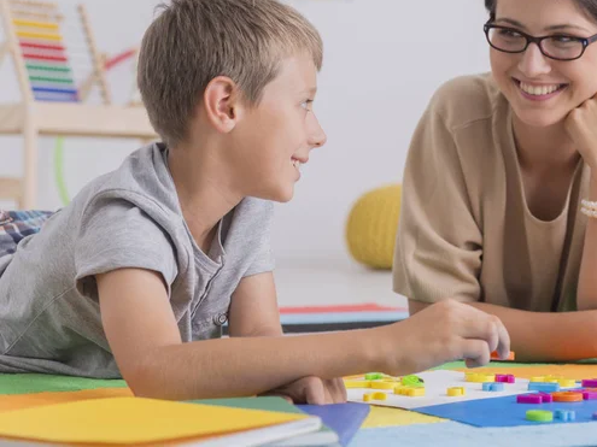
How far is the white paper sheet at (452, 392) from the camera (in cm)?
149.8
